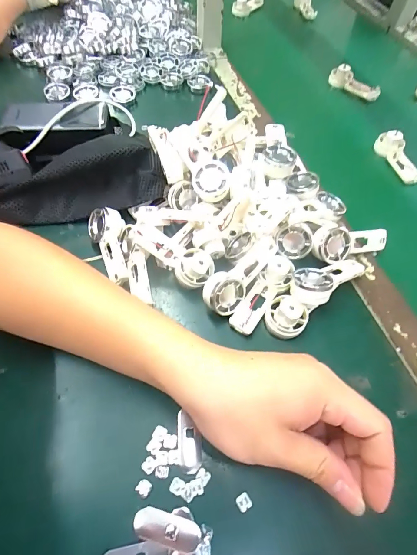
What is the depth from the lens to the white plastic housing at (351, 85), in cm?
57.3
